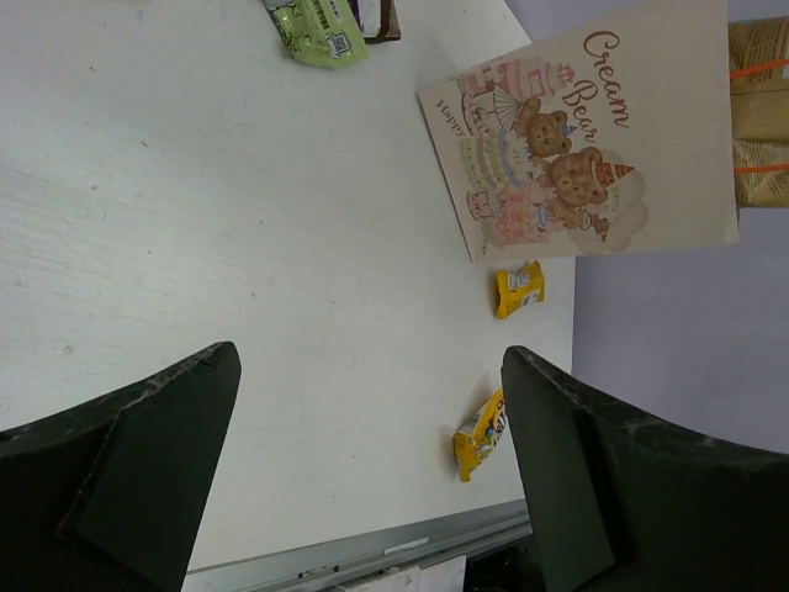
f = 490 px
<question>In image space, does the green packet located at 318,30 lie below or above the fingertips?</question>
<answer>above</answer>
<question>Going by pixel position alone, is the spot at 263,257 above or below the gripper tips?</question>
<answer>above</answer>
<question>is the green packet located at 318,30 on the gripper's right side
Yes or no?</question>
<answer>no</answer>
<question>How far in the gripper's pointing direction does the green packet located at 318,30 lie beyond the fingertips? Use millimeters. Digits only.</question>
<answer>356</answer>
